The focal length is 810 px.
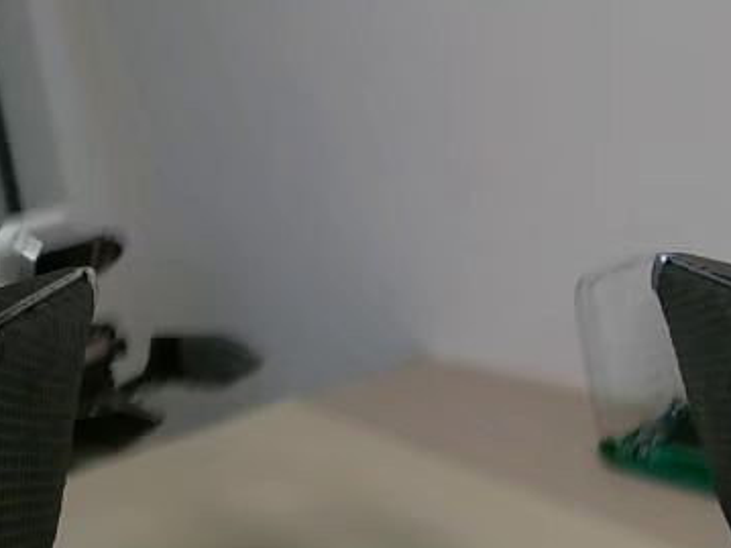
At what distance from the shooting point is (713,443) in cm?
9.5

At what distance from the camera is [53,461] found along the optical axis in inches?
3.27

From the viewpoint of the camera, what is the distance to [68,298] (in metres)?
0.092

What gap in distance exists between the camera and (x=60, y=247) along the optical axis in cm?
38.1

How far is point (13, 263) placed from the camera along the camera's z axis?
0.369m
